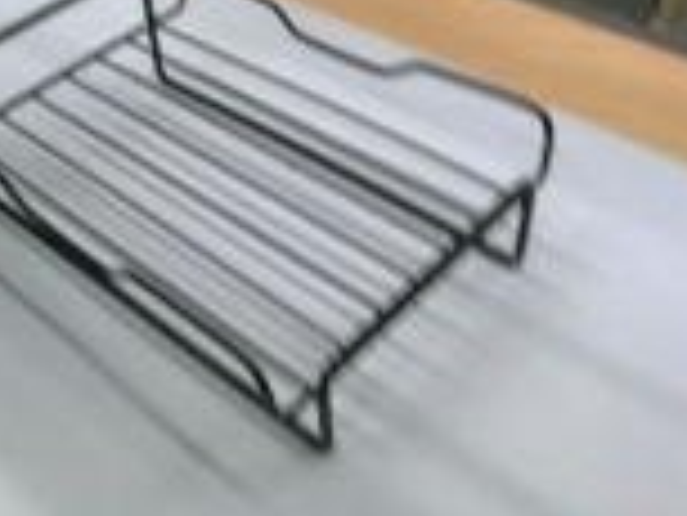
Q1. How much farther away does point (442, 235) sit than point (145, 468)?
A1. 2.8 inches

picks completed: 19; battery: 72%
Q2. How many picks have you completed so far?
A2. 19 picks

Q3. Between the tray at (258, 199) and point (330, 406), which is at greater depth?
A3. the tray at (258, 199)

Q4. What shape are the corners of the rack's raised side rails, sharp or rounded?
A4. The corners of the side rails are rounded.

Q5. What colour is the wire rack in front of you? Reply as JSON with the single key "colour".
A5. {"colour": "black"}

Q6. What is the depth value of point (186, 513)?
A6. 11.7 inches

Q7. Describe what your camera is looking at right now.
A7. A wire rack with short legs and raised side rails stands on a pale, smooth surface. Its base is made of thin parallel wires, and part of it runs out of view on the left. An orange-brown strip runs across the upper right, and the picture is rather blurry.

